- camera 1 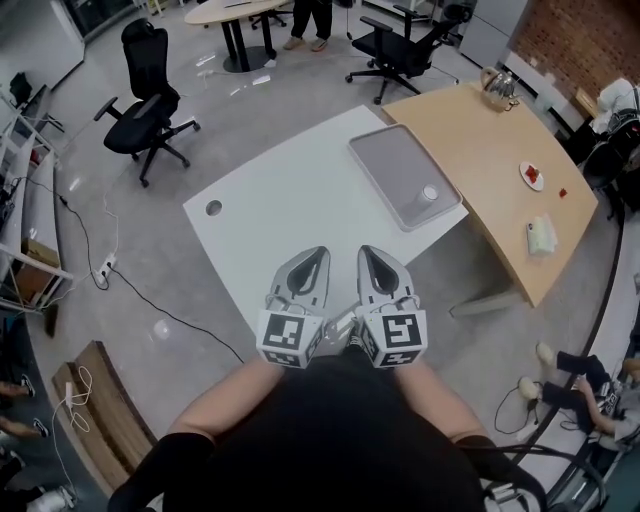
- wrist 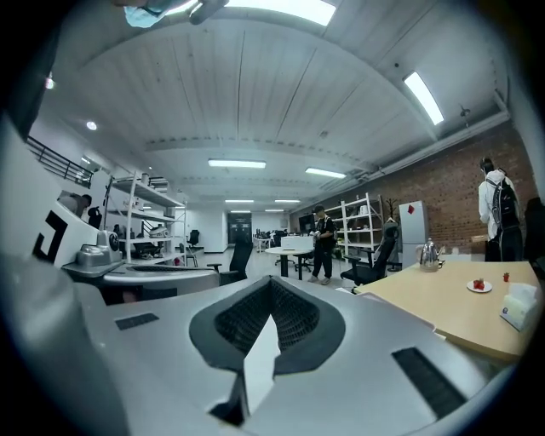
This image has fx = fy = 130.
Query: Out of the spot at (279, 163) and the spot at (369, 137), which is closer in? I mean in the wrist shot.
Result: spot at (369, 137)
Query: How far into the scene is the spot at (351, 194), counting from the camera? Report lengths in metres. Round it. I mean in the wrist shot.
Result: 4.1
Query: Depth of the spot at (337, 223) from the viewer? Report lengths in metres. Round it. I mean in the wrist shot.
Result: 4.5
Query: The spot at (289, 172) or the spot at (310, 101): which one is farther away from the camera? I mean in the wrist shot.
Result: spot at (289, 172)
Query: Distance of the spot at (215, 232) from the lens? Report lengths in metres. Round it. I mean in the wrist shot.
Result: 5.7
